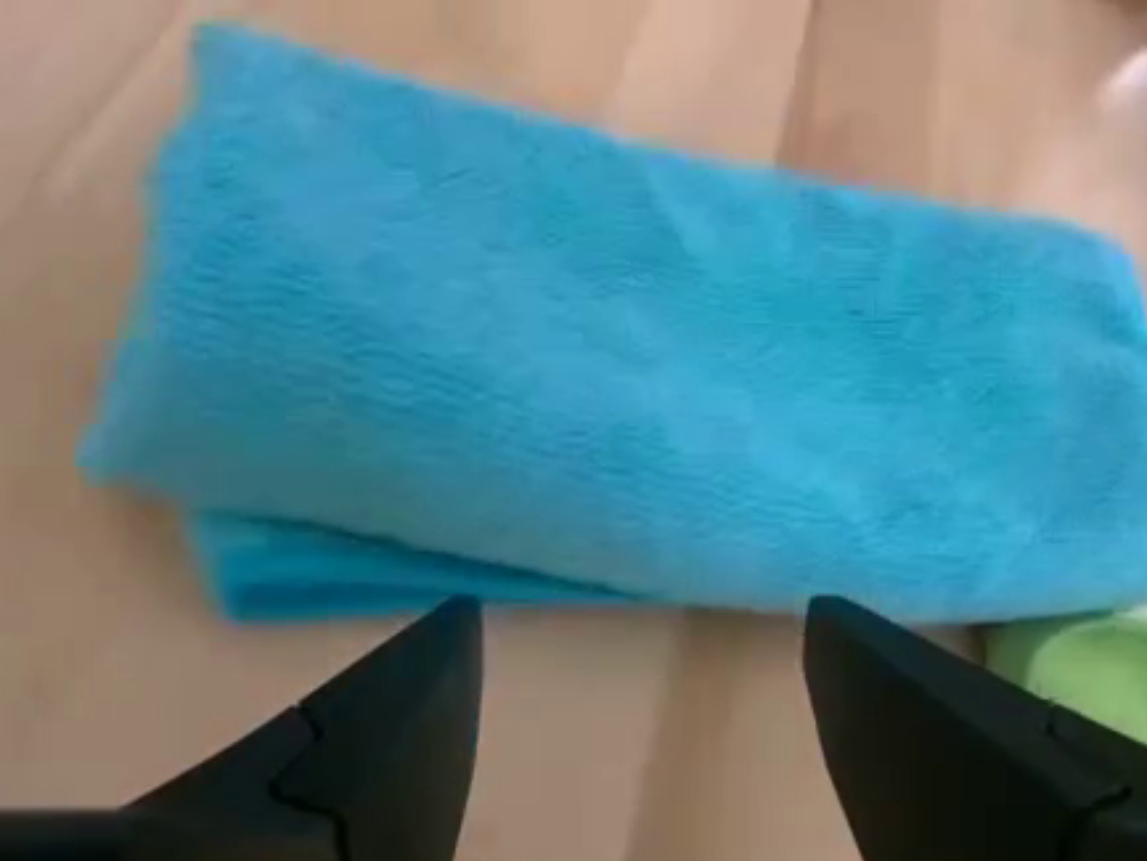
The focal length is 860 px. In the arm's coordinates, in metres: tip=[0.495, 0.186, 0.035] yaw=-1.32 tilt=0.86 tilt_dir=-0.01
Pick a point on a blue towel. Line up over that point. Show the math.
Blue towel: at (549, 361)
Where the gripper would land: (564, 699)
Offset right in the picture ≈ -0.011 m
Offset up in the picture ≈ 0.048 m
Picture right, in the arm's axes = (cos(yaw), sin(yaw)) = (cos(-1.32), sin(-1.32)) = (0.248, -0.969)
Picture up, in the arm's axes = (-sin(yaw), cos(yaw)) = (0.969, 0.248)
Move = offset right * picture right + offset up * picture up = -0.011 * (0.248, -0.969) + 0.048 * (0.969, 0.248) = (0.044, 0.023) m
New position = tip + move = (0.495, 0.186) + (0.044, 0.023) = (0.539, 0.209) m
Length of the move = sqrt(0.044^2 + 0.023^2) = 0.050 m
Lined up already (within 0.02 m)? 0.050 >= 0.02, so no
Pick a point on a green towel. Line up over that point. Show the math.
Green towel: at (1121, 671)
Where the gripper would land: (564, 699)
Offset right in the picture ≈ 0.120 m
Offset up in the picture ≈ 0.012 m
Picture right, in the arm's axes = (cos(yaw), sin(yaw)) = (cos(-1.32), sin(-1.32)) = (0.248, -0.969)
Picture up, in the arm's axes = (-sin(yaw), cos(yaw)) = (0.969, 0.248)
Move = offset right * picture right + offset up * picture up = 0.120 * (0.248, -0.969) + 0.012 * (0.969, 0.248) = (0.041, -0.113) m
New position = tip + move = (0.495, 0.186) + (0.041, -0.113) = (0.536, 0.073) m
Length of the move = sqrt(0.041^2 + (-0.113)^2) = 0.120 m
Lined up already (within 0.02 m)? 0.120 >= 0.02, so no
